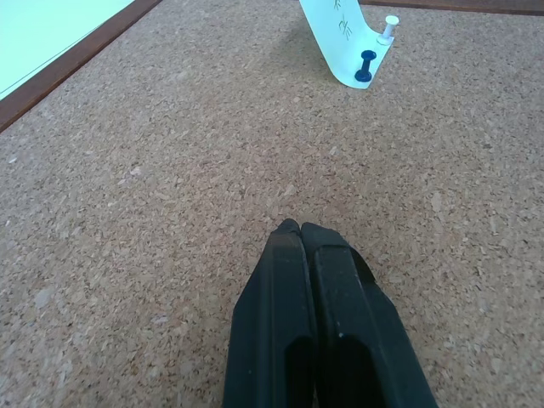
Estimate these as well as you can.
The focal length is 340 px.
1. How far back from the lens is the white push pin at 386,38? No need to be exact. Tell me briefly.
0.17 metres.
